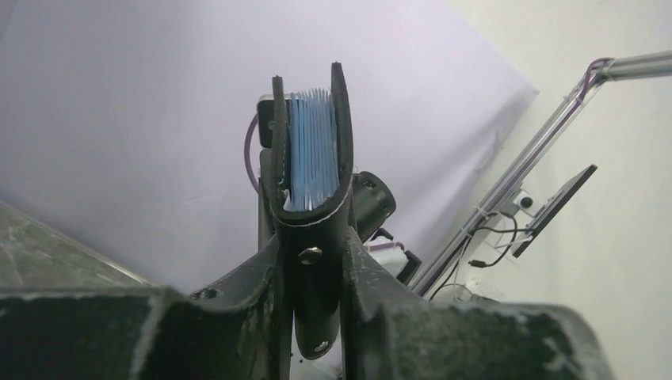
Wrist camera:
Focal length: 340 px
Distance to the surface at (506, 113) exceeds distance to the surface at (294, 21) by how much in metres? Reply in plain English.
The additional distance from the camera to the surface at (506, 113), beyond the surface at (294, 21), is 0.120m.
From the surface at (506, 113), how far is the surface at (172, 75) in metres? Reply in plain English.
Between the surface at (506, 113) and the surface at (172, 75), the distance is 0.743m.
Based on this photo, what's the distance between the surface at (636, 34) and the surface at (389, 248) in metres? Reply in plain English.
The distance separating the surface at (636, 34) and the surface at (389, 248) is roughly 0.803m.
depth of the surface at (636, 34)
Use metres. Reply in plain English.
The distance between the lens and the surface at (636, 34) is 0.785m.
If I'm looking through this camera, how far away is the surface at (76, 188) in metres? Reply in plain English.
The camera sees the surface at (76, 188) at a depth of 0.741m.
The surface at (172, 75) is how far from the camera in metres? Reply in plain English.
The surface at (172, 75) appears at a camera distance of 0.691m.
